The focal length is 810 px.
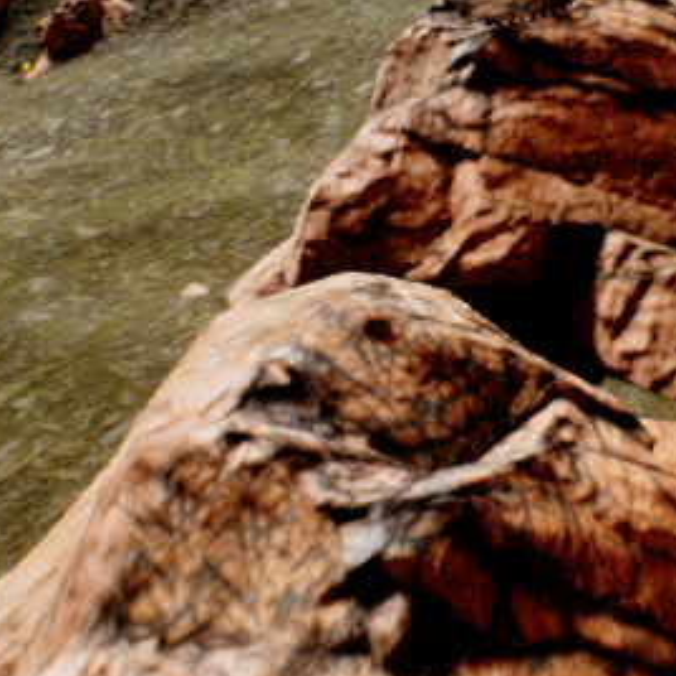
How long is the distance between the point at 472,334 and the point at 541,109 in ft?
28.3

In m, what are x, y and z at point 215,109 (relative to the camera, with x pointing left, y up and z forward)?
(6.06, 11.95, 42.37)

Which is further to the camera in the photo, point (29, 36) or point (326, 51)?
point (29, 36)

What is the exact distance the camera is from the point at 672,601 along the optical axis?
12.4 m

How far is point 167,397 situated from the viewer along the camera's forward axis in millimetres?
15794

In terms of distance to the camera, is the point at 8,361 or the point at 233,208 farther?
the point at 233,208

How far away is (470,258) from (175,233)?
52.5 ft

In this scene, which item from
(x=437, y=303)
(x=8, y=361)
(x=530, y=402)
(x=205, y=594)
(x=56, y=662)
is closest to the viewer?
(x=205, y=594)

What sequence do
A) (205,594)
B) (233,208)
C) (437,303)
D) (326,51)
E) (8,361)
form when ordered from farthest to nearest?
(326,51)
(233,208)
(8,361)
(437,303)
(205,594)

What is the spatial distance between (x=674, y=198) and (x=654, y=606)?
11.8m

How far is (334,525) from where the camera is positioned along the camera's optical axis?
11.7 m

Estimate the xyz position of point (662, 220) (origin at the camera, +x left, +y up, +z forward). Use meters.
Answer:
(-8.45, 3.06, 19.71)

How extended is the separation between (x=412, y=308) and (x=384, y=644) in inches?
273

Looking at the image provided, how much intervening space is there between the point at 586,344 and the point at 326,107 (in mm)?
22136

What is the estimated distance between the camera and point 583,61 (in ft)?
70.7

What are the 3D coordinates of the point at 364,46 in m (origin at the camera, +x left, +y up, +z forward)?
(-1.41, 14.97, 40.22)

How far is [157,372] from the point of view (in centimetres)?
2593

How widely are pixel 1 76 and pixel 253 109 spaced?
101 ft

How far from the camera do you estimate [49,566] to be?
686 inches

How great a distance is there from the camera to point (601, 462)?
13614 millimetres

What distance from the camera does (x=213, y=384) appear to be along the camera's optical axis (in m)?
15.0

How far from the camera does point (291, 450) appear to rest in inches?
502

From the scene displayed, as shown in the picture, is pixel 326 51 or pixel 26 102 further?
pixel 26 102
